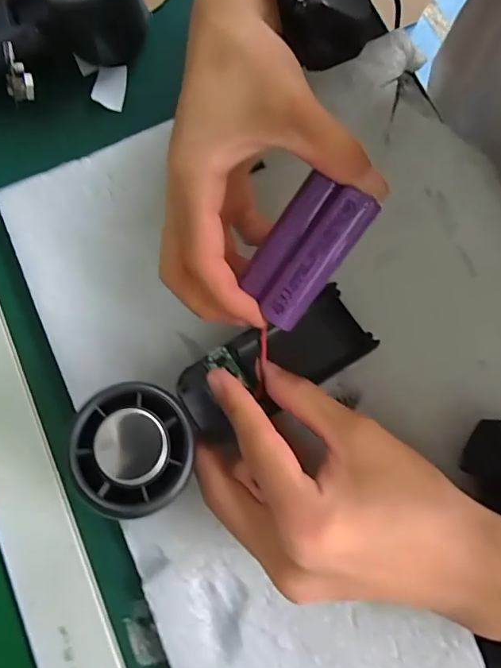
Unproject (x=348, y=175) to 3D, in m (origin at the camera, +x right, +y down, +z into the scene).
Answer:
(0.039, -0.067, 0.194)

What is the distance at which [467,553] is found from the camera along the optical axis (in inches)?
8.05

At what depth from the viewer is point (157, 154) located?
270mm

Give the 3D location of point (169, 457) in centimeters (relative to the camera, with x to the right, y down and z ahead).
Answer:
(-3.7, 5.0, 20.5)

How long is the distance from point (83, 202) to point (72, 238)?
0.078 ft

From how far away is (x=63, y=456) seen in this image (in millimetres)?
256

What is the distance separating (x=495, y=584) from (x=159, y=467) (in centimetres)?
13.7

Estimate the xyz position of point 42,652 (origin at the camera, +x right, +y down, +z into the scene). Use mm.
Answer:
(-110, 162, 251)

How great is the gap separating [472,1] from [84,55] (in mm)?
233

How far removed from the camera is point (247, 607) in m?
0.257

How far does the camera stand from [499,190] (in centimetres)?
29.1

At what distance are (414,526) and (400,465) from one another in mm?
22

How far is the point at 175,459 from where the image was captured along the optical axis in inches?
8.08

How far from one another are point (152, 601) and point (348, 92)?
1.026 feet

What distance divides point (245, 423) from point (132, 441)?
50 mm

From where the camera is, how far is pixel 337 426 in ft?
0.705

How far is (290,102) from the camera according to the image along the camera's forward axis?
0.610 ft

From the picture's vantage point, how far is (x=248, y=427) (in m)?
0.215
